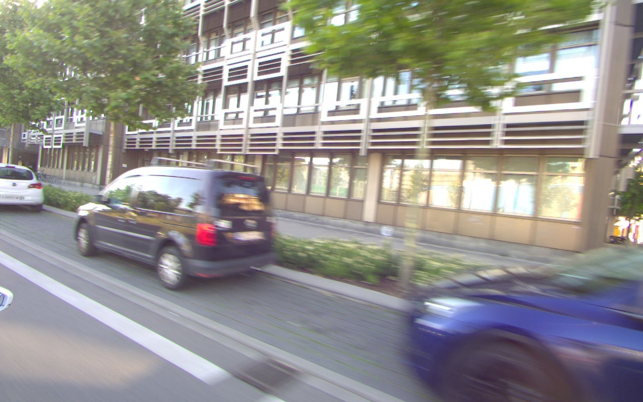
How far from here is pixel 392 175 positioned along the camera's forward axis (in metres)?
16.3

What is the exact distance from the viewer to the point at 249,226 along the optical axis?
5109 mm

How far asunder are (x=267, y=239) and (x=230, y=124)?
16885 millimetres

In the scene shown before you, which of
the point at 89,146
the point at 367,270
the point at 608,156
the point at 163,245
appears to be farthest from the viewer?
the point at 89,146

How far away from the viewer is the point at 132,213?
536cm

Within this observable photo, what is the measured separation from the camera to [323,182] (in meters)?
16.8

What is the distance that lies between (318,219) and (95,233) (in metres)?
11.2

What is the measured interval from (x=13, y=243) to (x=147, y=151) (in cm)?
2163

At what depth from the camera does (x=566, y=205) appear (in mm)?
10934

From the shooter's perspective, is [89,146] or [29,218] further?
[89,146]

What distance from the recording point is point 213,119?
2205 centimetres

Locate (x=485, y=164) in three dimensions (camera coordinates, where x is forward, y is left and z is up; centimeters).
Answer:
(1250, -613, 165)

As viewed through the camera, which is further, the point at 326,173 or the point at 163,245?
the point at 326,173

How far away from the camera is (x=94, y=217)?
5.97 metres

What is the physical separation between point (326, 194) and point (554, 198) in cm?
925

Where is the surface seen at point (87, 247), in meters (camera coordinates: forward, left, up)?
(6.11, 4.35, -0.67)

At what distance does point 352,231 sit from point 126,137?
70.7 ft

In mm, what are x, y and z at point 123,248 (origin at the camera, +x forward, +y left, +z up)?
(5528, 3343, -620)

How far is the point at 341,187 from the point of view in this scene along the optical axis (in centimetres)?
1620

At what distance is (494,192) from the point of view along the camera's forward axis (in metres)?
12.0

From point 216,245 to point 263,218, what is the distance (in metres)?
0.92

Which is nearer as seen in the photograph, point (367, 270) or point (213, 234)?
point (213, 234)

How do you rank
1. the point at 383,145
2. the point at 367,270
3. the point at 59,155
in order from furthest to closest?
1. the point at 59,155
2. the point at 383,145
3. the point at 367,270
